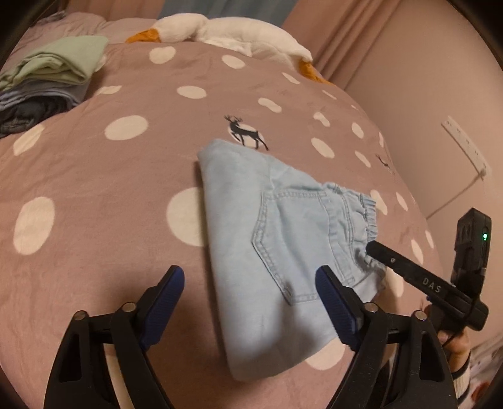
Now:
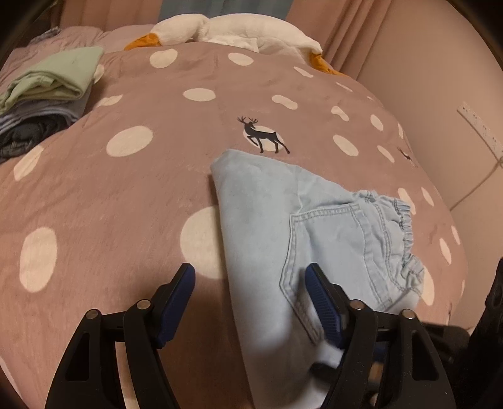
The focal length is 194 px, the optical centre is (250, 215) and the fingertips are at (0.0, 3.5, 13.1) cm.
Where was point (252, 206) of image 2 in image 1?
[231, 180]
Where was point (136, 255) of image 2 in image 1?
[128, 223]
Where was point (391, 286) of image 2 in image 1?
[354, 267]
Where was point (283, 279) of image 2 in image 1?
[254, 237]
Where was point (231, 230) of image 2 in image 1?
[212, 200]
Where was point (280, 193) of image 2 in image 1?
[255, 175]
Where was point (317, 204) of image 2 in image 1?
[287, 186]
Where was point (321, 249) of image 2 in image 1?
[289, 223]
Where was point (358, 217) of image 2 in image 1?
[324, 203]
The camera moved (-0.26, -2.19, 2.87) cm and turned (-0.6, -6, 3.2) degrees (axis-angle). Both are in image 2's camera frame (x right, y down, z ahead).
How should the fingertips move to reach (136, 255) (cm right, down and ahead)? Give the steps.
Match in image 1: (128, 223)
Lens distortion: too large to triangulate
Depth ~ 13.8 cm
Right of the camera ~ -9.5 cm
Down from the camera ~ 3.3 cm
From the fingertips = (right, down, depth) - fingertips = (-9.5, 3.3, 13.8) - (0.0, 3.5, 13.1) = (-9.5, -0.2, 0.7) cm
Would closing now pinch that exact spot? no
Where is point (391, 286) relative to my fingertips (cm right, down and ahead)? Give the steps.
Match in image 1: (354, 267)
Lens distortion: too large to triangulate
Depth ~ 14.8 cm
Right of the camera ~ 14.1 cm
Down from the camera ~ 7.1 cm
From the fingertips = (right, down, depth) - fingertips = (14.1, 7.1, 14.8) - (0.0, 3.5, 13.1) = (14.1, 3.6, 1.7) cm
Would closing now pinch that exact spot? no
